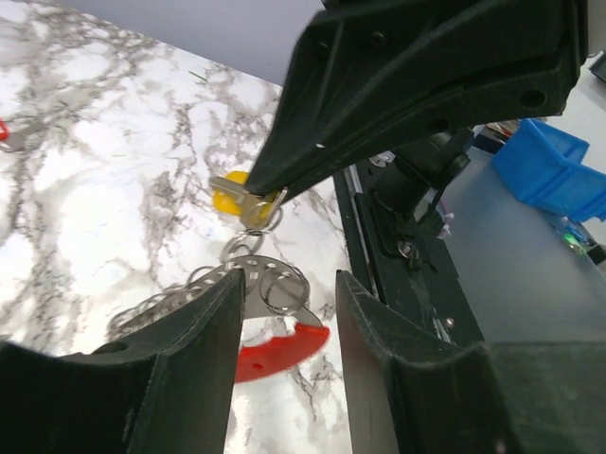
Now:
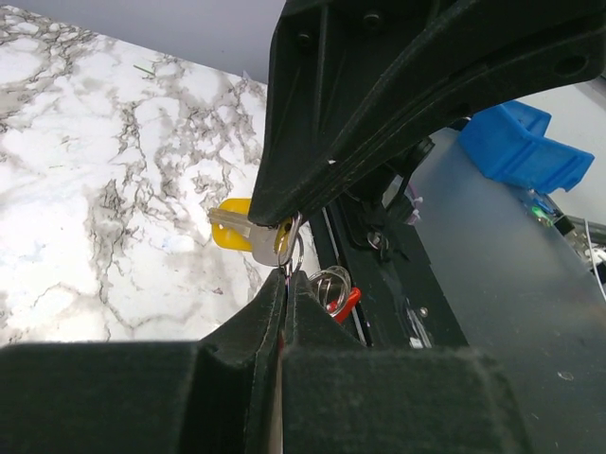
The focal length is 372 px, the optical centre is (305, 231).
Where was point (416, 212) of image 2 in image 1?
[446, 227]
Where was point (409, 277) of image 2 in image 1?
[437, 288]
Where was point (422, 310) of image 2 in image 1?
[449, 321]
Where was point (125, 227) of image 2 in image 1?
[175, 214]
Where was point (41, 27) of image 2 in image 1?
[111, 33]
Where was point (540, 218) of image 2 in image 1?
[572, 246]
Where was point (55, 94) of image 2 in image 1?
[120, 92]
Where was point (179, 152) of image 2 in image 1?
[226, 152]
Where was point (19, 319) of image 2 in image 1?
[81, 285]
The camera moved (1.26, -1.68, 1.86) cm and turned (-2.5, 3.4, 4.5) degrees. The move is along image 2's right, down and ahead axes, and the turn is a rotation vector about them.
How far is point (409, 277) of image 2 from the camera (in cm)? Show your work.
Match in image 1: (437, 288)
Lens distortion: small
With the camera's turn undone = (437, 288) rotated by (2.5, -3.4, -4.5) degrees = (415, 261)
Disparity in y = 261 - 277 = -16 px
Pixels from centre = 261 - 231 = 30 px
Depth = (focal length · move down - pixels from centre · move ahead) / disparity = (372 · (-1.68) - 30 · 1.86) / (-16) = (-624.96 - 55.8) / (-16) = -680.76 / (-16) = 42.5 cm
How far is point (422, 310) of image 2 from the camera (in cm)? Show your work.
Match in image 1: (449, 321)
Lens distortion: small
With the camera's turn undone = (449, 321) rotated by (2.5, -3.4, -4.5) degrees = (429, 292)
Disparity in y = 292 - 310 = -18 px
Pixels from centre = 292 - 231 = 61 px
Depth = (focal length · move down - pixels from centre · move ahead) / disparity = (372 · (-1.68) - 61 · 1.86) / (-18) = (-624.96 - 113.46) / (-18) = -738.42 / (-18) = 41.0 cm
